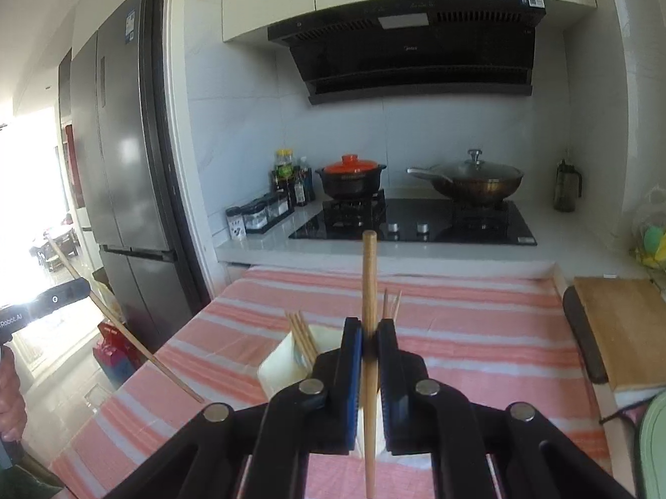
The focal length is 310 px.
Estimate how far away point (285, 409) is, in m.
0.06
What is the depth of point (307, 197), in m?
1.32
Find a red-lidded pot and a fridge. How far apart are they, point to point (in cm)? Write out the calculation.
Red-lidded pot: at (354, 177), depth: about 97.8 cm
Fridge: at (115, 128), depth: about 82.2 cm
Difference across the image: about 95.7 cm
Depth difference = 97.8 - 82.2 = 15.6 cm
Distance = sqrt(difference across the image^2 + depth difference^2) = sqrt(95.7^2 + 15.6^2) = 97.0 cm
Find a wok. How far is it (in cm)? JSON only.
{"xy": [473, 182], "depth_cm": 81.5}
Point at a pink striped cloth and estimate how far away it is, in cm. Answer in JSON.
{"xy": [498, 339], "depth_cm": 52.3}
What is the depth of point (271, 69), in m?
1.16
